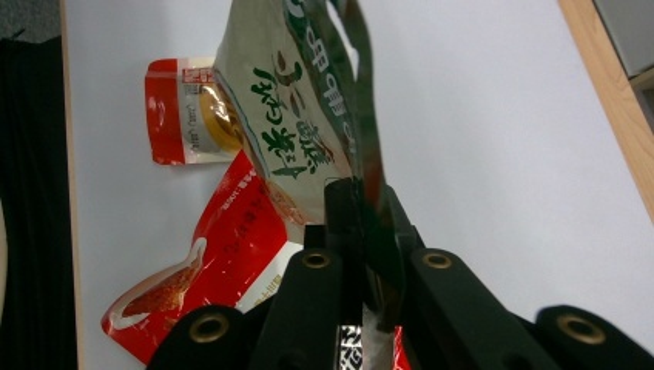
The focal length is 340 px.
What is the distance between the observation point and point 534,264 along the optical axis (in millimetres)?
290

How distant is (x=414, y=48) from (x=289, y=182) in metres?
0.235

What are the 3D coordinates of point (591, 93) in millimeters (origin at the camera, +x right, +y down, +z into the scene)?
(287, -99, 359)

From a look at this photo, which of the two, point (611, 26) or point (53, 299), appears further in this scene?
point (611, 26)

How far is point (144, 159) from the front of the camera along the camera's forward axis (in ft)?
0.806

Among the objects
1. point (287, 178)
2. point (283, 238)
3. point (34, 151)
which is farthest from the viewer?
point (34, 151)

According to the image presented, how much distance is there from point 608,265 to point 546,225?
6.9cm

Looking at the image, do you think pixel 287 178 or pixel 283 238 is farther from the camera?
pixel 283 238

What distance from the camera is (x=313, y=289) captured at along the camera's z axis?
6.2 centimetres

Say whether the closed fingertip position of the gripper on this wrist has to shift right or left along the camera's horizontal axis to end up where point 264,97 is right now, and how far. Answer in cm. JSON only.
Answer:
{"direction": "left", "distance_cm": 3.3}

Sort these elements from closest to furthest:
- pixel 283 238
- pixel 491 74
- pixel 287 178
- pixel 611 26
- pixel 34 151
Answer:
1. pixel 287 178
2. pixel 283 238
3. pixel 34 151
4. pixel 491 74
5. pixel 611 26

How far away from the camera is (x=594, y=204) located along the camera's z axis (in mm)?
321

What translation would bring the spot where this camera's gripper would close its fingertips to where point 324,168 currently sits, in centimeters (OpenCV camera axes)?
(-0.9, -1.2, 0.8)

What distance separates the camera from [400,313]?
0.075 metres

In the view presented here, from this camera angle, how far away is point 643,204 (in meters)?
0.333

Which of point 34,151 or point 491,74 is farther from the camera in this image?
point 491,74

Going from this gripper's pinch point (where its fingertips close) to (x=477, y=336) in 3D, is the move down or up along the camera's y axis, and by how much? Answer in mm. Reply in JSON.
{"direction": "down", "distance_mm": 16}

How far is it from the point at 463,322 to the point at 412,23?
1.122 ft

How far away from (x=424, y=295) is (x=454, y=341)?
12 mm

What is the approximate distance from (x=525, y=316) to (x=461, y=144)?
15.6cm

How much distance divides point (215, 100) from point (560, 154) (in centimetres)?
32.6

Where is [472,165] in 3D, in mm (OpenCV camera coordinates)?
(133, -17, 304)

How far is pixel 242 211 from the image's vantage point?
0.757 ft

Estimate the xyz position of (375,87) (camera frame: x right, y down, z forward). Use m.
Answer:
(0.045, -0.089, 0.305)

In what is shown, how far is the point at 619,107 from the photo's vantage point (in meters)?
0.389

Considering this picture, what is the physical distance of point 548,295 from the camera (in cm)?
28.5

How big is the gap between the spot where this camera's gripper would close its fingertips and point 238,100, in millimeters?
80
